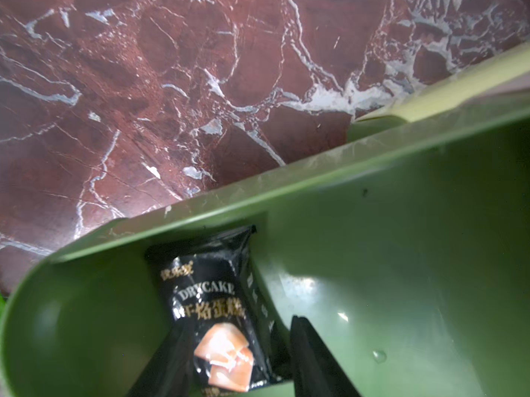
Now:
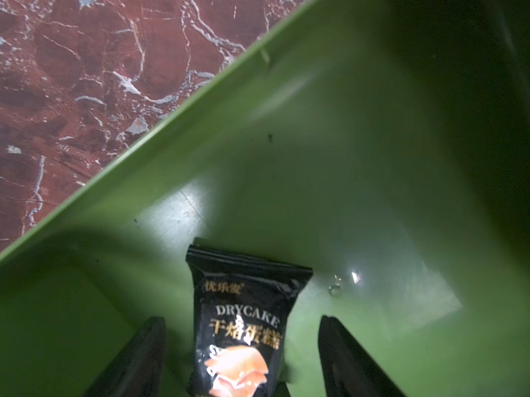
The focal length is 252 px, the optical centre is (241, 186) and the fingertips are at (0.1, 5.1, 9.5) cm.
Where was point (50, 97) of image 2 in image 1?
[140, 77]
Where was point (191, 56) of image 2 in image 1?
[281, 73]
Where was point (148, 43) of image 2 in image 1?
[244, 50]
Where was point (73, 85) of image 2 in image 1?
[164, 71]
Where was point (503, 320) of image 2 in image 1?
out of view
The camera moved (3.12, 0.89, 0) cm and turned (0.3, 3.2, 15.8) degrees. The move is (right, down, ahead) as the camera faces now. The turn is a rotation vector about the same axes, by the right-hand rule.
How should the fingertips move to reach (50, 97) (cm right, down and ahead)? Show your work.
In image 1: (140, 77)
Lens distortion: small
Corrected for the turn = (140, 77) rotated by (-0.3, -3.2, -15.8) degrees = (97, 110)
Parallax in x = 97 - 50 = 47 px
Pixels from centre = 97 - 241 = -144 px
Depth = (focal length * move right - pixels from centre * move ahead) / parallax = (252 * 3.12 - (-144) * 0) / 47 = (786.24 - 0) / 47 = 786.24 / 47 = 16.7 cm
Right of the camera ≈ -12.7 cm
Down from the camera ≈ -5.5 cm
From the fingertips = (right, down, depth) - fingertips = (-12.7, -5.5, 16.7) - (0.1, 5.1, 9.5) = (-12.8, -10.6, 7.2) cm
Would closing now pinch that exact spot? no
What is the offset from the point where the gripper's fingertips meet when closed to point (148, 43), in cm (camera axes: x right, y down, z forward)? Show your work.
In image 1: (244, 50)
Lens distortion: small, but non-square pixels can throw off triangulation
Depth ≈ 16.2 cm
Right of the camera ≈ -6.0 cm
Down from the camera ≈ -8.6 cm
From the fingertips = (right, down, depth) - fingertips = (-6.0, -8.6, 16.2) - (0.1, 5.1, 9.5) = (-6.1, -13.7, 6.7) cm
Would closing now pinch that exact spot? no
